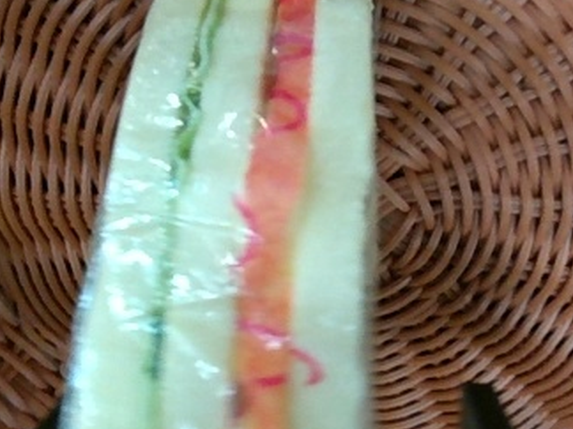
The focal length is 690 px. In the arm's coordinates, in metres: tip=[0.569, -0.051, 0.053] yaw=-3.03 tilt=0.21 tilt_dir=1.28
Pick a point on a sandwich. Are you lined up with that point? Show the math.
Sandwich: pixel (234, 332)
Spot straight below the gripper: (310, 311)
Offset right in the picture ≈ -0.002 m
Offset up in the picture ≈ 0.042 m (measured parallel to the ground, though from here the point appears below the landing spot)
Picture right, in the arm's axes = (cos(yaw), sin(yaw)) = (cos(-3.03), sin(-3.03)) = (-0.994, -0.111)
Picture up, in the arm's axes = (-sin(yaw), cos(yaw)) = (0.111, -0.994)
Move = offset right × picture right + offset up × picture up = -0.002 × (-0.994, -0.111) + 0.042 × (0.111, -0.994) = (0.007, -0.042) m
Goal = tip + move = (0.569, -0.051) + (0.007, -0.042) = (0.576, -0.093) m
Distance to move = √(0.007² + (-0.042)²) = 0.043 m
Lined up (within 0.02 m)? 0.043 ≥ 0.02, so no
